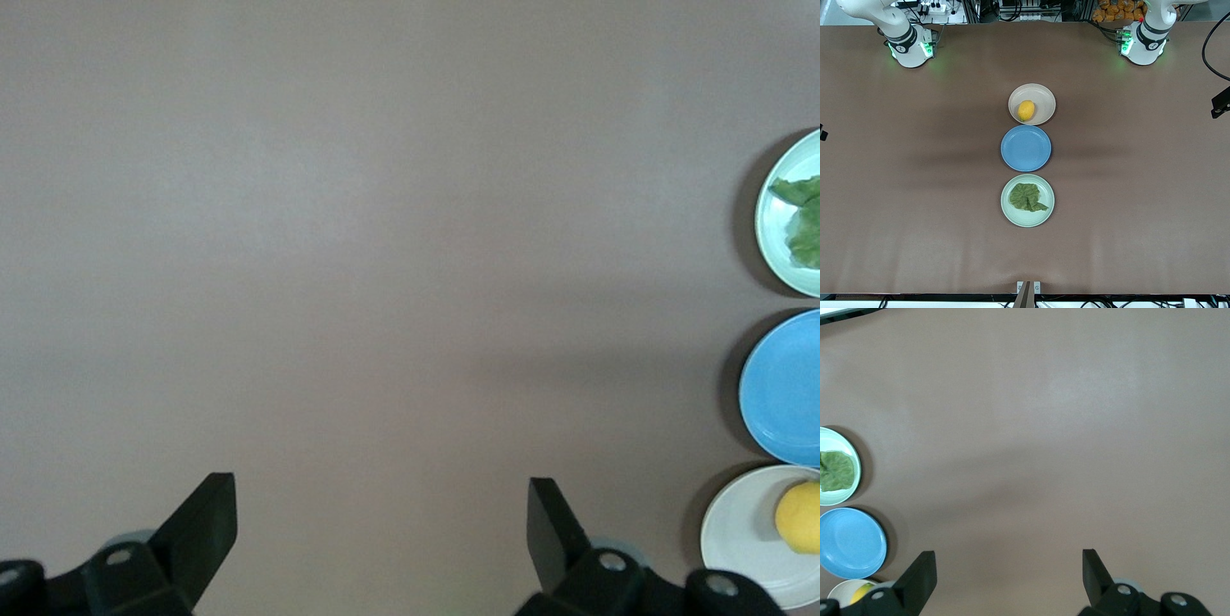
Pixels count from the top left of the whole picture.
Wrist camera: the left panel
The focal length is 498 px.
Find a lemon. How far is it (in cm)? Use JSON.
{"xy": [800, 518], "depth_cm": 59.5}
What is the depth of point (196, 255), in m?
0.611
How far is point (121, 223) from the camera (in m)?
0.607
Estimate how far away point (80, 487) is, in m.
0.663
